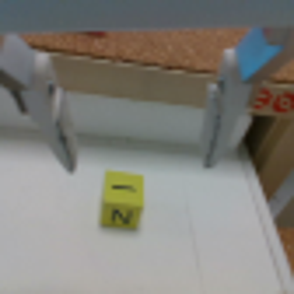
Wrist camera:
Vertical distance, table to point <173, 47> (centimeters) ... 11.1
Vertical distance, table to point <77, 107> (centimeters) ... 3.8
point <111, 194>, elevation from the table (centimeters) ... 3.4
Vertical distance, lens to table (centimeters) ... 28.6
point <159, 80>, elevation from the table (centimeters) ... 9.5
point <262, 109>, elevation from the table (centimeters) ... 7.8
